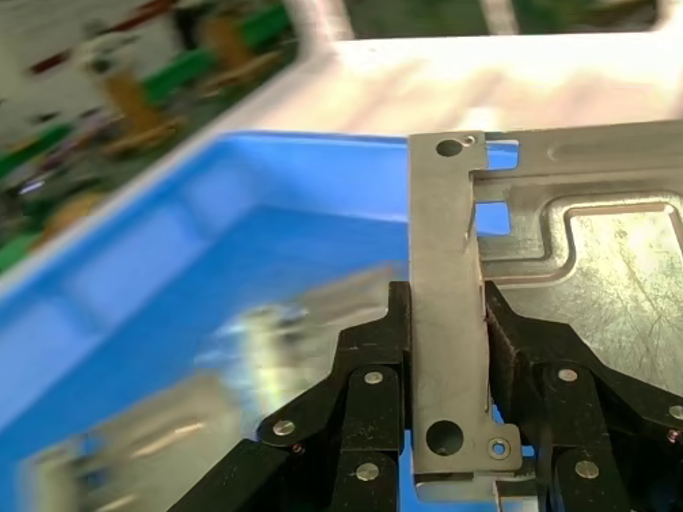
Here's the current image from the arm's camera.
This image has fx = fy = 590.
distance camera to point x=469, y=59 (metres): 0.698
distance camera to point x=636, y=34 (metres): 0.619
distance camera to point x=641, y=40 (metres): 0.604
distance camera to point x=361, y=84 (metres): 0.733
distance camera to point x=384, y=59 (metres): 0.768
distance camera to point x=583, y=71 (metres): 0.606
